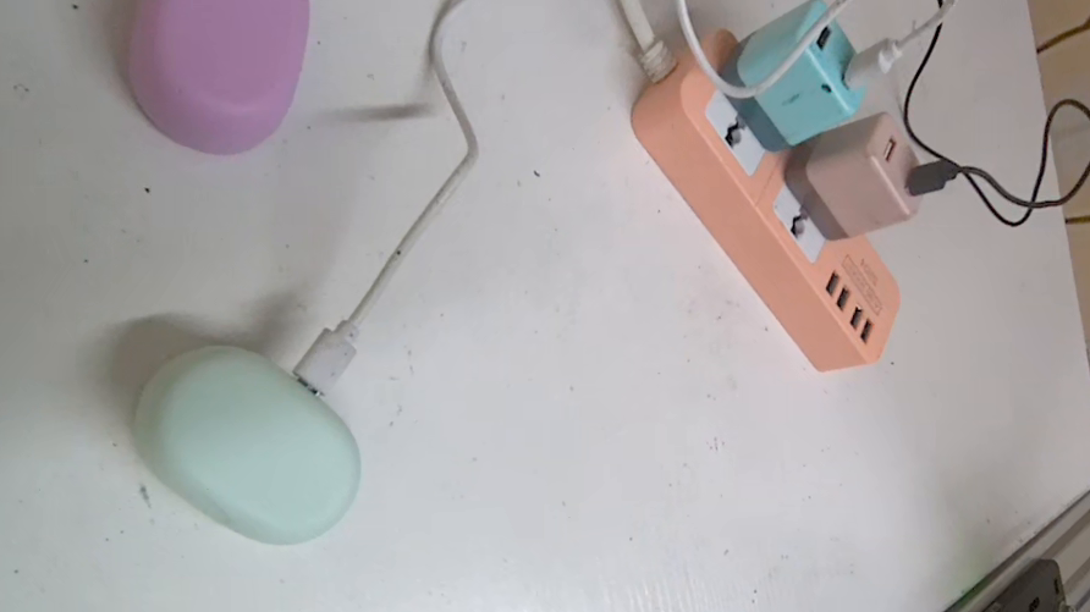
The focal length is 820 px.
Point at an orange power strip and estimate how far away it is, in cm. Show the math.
Pixel: (826, 285)
Edge pixels: (666, 79), (880, 355)
Apparent size = √((880 − 666)² + (355 − 79)²) = 349 px
True size ≈ 16.0 cm
Distance from the camera = focal length × true size ÷ apparent size = 820 × 16.0 ÷ 349 = 37.6 cm
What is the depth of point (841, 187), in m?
0.347
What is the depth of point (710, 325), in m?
0.366
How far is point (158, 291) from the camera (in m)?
0.228
